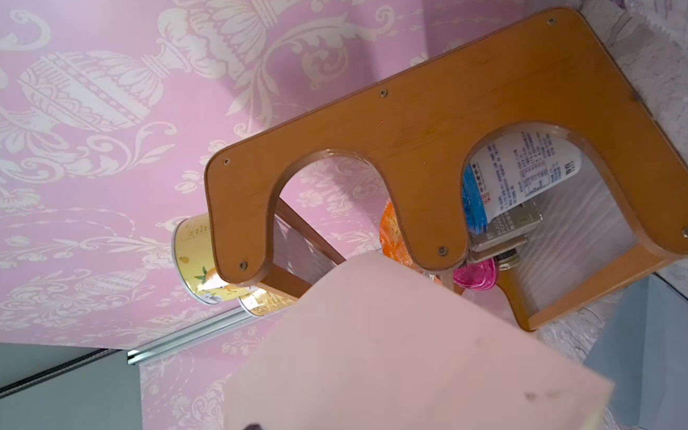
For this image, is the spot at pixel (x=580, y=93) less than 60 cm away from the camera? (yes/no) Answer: Yes.
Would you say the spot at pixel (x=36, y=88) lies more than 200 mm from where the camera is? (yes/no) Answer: Yes.
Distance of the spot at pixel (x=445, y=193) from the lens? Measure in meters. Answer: I'd say 0.234 m.
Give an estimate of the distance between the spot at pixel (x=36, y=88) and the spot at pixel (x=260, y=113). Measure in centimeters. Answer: My estimate is 17.5 cm.
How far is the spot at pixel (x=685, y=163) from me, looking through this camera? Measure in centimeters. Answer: About 19.4 cm from the camera.
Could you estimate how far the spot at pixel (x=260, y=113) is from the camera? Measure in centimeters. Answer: 39.9 cm from the camera.
